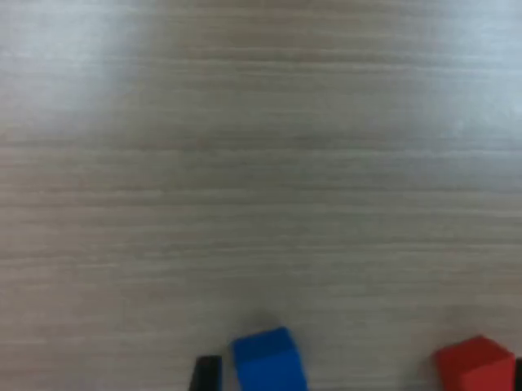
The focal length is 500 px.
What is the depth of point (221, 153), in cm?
21.2
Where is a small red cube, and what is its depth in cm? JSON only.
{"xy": [475, 364], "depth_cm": 20.7}
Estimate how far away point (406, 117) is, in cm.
21.9
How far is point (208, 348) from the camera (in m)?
0.217
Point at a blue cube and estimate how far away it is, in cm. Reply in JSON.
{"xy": [267, 358], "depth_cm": 19.3}
